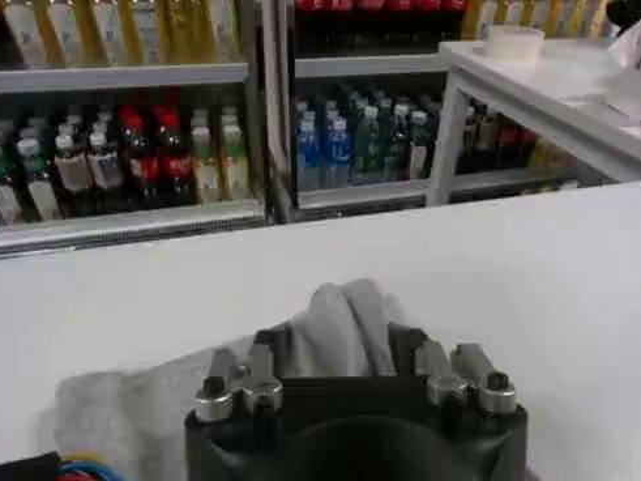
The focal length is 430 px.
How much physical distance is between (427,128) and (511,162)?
0.297 metres

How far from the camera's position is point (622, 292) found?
8.91 inches

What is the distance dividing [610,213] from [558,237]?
0.185 ft

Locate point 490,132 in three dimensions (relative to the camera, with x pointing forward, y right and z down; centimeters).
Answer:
(115.9, 46.0, -29.1)

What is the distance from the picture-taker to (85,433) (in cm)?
15.5

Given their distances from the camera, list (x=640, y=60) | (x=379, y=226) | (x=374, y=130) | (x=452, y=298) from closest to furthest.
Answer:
1. (x=452, y=298)
2. (x=379, y=226)
3. (x=640, y=60)
4. (x=374, y=130)

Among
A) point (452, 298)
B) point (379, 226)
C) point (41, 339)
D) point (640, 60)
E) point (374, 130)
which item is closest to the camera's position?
point (41, 339)

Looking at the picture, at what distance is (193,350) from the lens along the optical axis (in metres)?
0.187

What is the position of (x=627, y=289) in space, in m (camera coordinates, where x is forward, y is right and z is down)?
(0.227, 0.167, 0.027)

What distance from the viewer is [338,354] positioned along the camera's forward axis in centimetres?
18.7

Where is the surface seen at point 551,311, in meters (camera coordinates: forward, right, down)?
(0.213, 0.116, 0.036)

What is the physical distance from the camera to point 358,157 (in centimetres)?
109.7

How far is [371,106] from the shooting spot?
1065 mm

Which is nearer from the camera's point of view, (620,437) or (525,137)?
(620,437)

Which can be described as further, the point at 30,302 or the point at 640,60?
the point at 640,60

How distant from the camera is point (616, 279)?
23.4cm

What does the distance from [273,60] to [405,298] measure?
29.69 inches

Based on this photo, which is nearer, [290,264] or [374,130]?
[290,264]

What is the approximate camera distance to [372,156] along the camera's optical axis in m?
1.103

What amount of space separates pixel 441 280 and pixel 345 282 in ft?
0.170

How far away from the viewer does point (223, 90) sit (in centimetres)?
101.0

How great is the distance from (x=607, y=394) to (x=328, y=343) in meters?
0.120

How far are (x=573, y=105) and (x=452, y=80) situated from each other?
356 millimetres
